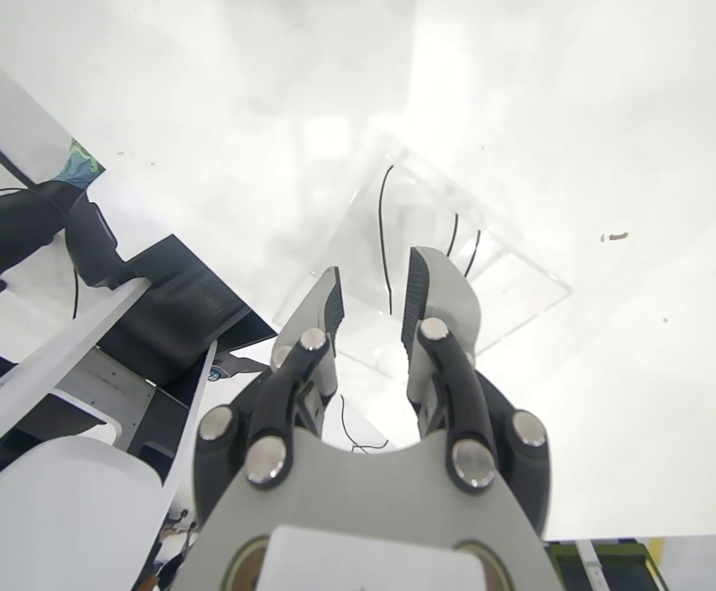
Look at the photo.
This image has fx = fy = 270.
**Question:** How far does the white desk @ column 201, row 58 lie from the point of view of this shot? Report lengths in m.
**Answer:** ~0.103 meters

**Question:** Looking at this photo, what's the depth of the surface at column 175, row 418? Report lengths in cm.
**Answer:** ~59.1 centimeters

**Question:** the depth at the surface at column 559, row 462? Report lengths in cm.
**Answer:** ~28.2 centimeters

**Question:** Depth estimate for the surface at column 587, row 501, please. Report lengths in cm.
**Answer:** ~33.4 centimeters

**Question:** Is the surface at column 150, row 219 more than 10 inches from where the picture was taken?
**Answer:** yes

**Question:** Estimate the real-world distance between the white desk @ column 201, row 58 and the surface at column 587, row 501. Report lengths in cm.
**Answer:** ~52.8 centimeters

